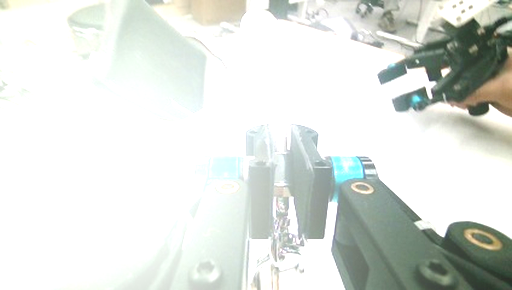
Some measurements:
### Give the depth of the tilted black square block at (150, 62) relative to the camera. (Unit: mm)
It's about 217 mm away.

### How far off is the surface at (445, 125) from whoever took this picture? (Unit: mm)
I'd say 369 mm.

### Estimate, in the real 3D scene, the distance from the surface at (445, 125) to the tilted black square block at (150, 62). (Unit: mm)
approx 389 mm

